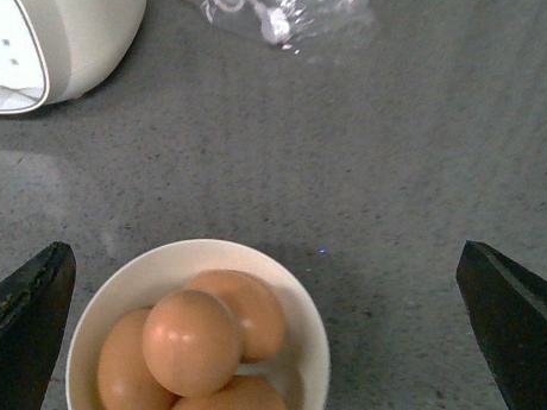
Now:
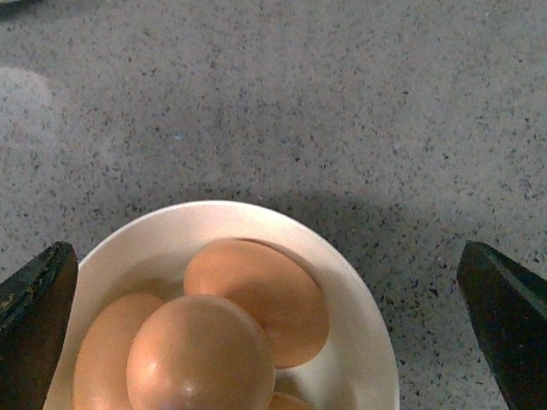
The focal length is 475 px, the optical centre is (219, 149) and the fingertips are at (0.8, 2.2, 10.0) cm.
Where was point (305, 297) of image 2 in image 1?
[268, 308]
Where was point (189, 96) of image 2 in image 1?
[185, 174]
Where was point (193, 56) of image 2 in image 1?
[188, 145]
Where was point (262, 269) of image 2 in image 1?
[236, 286]
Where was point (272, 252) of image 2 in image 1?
[245, 277]
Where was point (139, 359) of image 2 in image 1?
[152, 327]
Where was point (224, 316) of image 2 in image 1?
[210, 299]
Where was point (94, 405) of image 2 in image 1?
[114, 389]
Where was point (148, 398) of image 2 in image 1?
[157, 352]
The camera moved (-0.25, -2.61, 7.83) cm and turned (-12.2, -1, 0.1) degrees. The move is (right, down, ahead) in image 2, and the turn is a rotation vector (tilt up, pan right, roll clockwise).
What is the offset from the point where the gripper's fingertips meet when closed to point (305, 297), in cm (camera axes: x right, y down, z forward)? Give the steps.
Match in image 1: (268, 308)
Lens distortion: small
Without the rotation = (268, 308) rotated by (12.2, 1, -0.1) degrees = (274, 202)
Shift in y = 202 − 297 = -95 px
Pixels from centre = 202 − 149 = 53 px
Depth = (focal length × move down − pixels from centre × move ahead) ÷ shift = (475 × (-2.61) − 53 × 7.83) ÷ (-95) = (-1239.75 − 414.99) ÷ (-95) = -1654.74 ÷ (-95) = 17.4 cm
Right of the camera = (x − centre x) × depth ÷ focal length = (305 − 219) × 17.4 ÷ 475 = 3.2 cm
Down from the camera = (y − centre y) × depth ÷ focal length = (297 − 149) × 17.4 ÷ 475 = 5.4 cm
Offset = (right, down, depth) − fingertips = (3.2, 5.4, 17.4) − (0.8, 2.2, 10.0) = (2.4, 3.2, 7.4) cm
Between the fingers? no
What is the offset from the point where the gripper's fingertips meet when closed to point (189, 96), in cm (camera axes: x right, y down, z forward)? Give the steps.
Match in image 1: (185, 174)
Lens distortion: small
Without the rotation = (185, 174) rotated by (12.2, 1, -0.1) degrees = (193, 72)
Shift in y = 72 − 96 = -24 px
Pixels from centre = 72 − 149 = -77 px
Depth = (focal length × move down − pixels from centre × move ahead) ÷ shift = (475 × (-2.61) − (-77) × 7.83) ÷ (-24) = (-1239.75 − (-602.91)) ÷ (-24) = -636.84 ÷ (-24) = 26.5 cm
Right of the camera = (x − centre x) × depth ÷ focal length = (189 − 219) × 26.5 ÷ 475 = -1.7 cm
Down from the camera = (y − centre y) × depth ÷ focal length = (96 − 149) × 26.5 ÷ 475 = -3.0 cm
Offset = (right, down, depth) − fingertips = (-1.7, -3.0, 26.5) − (0.8, 2.2, 10.0) = (-2.5, -5.2, 16.5) cm
Between the fingers? no
